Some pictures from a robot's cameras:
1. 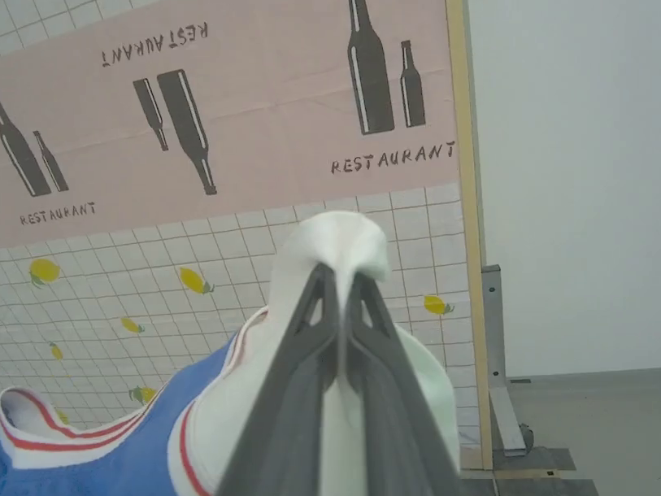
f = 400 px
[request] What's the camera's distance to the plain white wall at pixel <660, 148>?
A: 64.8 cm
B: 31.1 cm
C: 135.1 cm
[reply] A
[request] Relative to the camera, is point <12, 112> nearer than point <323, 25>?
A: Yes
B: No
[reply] B
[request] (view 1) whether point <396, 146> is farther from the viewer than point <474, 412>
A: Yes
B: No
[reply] B
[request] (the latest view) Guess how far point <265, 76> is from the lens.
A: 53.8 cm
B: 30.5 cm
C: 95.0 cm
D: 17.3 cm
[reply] A
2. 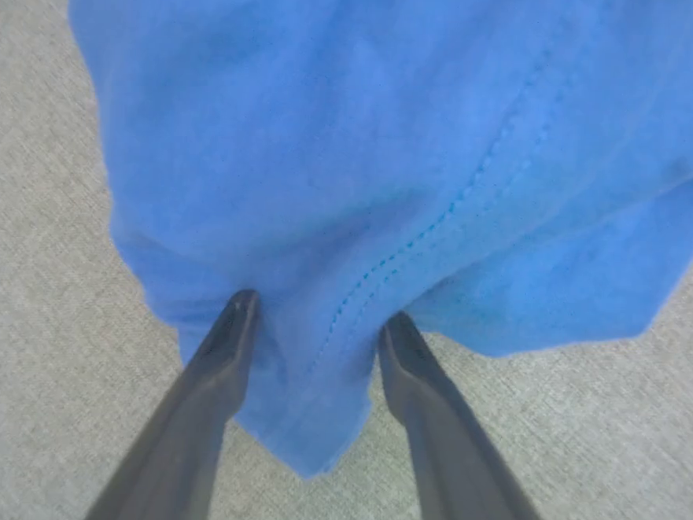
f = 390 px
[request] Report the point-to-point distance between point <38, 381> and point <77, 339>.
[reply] 2.0 cm
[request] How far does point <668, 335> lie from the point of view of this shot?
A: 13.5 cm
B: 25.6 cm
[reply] A
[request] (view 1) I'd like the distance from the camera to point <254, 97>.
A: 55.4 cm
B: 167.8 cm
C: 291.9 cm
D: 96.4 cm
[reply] A
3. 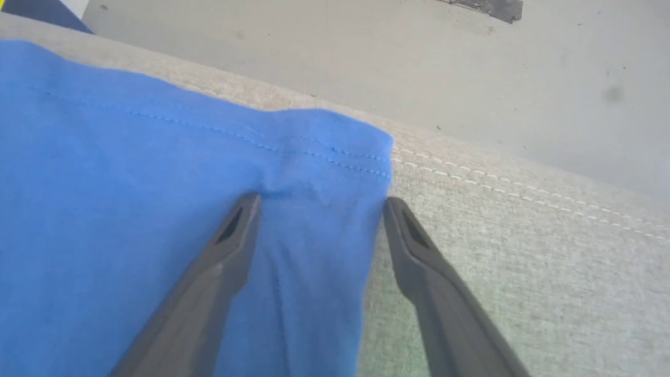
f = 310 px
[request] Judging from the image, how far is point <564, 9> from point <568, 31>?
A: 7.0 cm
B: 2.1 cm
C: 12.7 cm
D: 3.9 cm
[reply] D
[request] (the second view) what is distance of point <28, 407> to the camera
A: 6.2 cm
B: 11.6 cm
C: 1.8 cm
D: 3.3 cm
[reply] B
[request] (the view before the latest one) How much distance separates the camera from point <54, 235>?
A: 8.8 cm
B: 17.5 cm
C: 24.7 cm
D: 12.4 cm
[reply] D
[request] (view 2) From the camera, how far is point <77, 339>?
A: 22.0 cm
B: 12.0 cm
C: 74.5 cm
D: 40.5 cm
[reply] B
